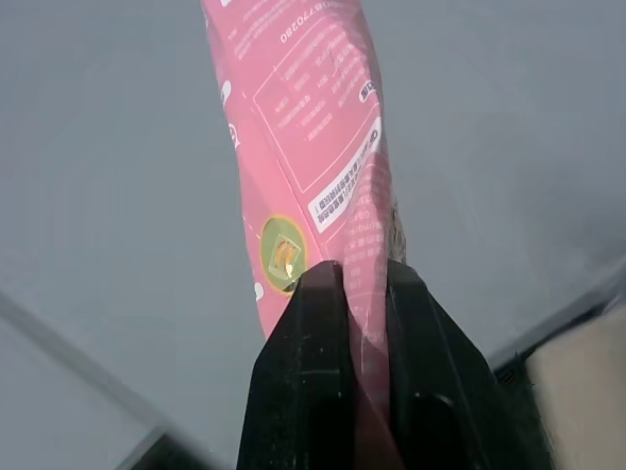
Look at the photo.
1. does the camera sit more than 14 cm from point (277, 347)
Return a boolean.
false
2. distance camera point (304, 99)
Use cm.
approximately 12.1 cm
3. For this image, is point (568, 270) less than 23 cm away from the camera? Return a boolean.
false
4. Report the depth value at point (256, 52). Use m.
approximately 0.137 m
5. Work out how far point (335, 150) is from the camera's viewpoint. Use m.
approximately 0.110 m
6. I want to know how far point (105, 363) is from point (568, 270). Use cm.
approximately 76.5 cm
